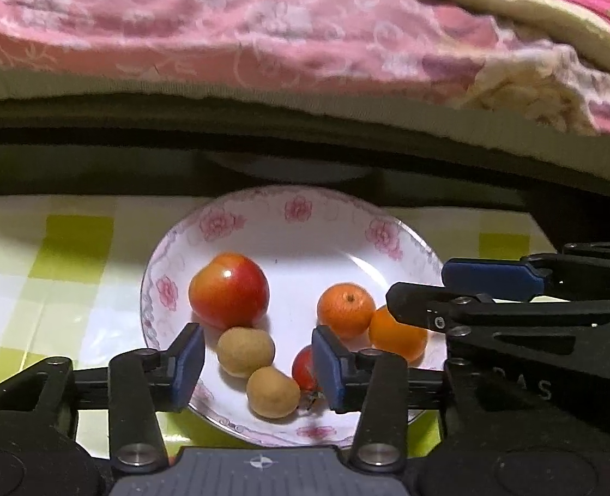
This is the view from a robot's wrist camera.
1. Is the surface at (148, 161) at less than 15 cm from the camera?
no
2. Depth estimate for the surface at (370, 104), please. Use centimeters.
26.4 cm
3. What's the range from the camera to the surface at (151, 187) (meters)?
0.286 m
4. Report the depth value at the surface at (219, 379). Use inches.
8.0 in
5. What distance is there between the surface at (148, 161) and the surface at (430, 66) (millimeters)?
202 mm
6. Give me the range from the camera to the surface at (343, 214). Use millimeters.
288 mm
